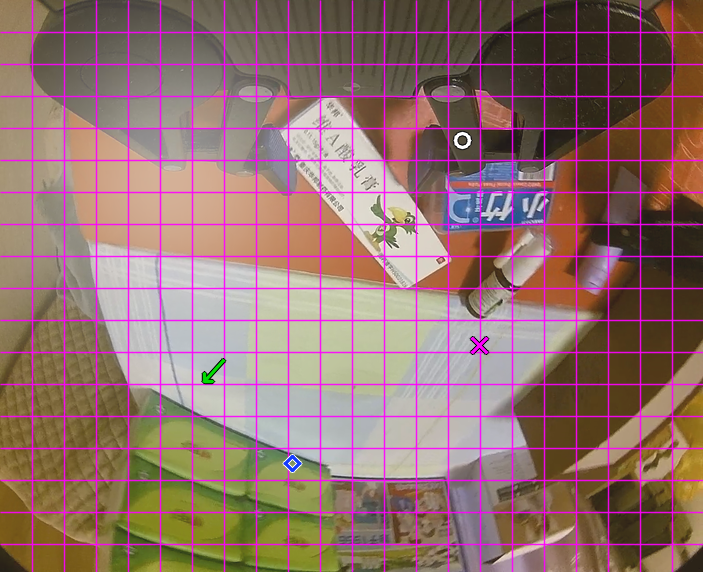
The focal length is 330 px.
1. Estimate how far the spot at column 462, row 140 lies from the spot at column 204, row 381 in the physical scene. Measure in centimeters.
Around 31.2 centimetres.
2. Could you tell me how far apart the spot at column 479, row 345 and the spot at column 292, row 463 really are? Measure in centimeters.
27.4 centimetres
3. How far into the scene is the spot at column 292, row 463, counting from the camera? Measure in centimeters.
36.3 centimetres from the camera.
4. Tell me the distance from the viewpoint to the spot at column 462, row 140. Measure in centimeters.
About 7.6 centimetres.
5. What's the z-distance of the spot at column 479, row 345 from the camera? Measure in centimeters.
I'd estimate 28.7 centimetres.
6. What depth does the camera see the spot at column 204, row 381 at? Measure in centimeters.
It's about 29.1 centimetres away.
